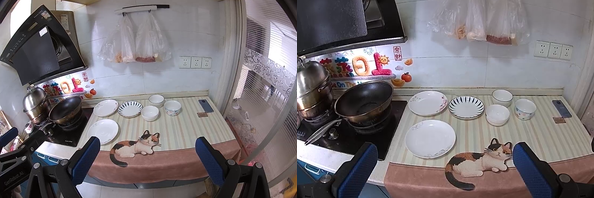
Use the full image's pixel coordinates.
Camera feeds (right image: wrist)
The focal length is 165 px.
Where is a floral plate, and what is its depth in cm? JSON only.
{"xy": [427, 102], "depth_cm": 89.1}
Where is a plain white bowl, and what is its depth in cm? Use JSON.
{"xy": [497, 114], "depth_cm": 74.3}
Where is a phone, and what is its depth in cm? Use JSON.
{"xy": [561, 109], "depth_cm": 76.9}
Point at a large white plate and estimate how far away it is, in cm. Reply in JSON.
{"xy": [430, 138], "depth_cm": 68.1}
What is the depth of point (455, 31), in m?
0.672
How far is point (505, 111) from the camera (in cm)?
72.8
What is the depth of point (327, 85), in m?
0.730
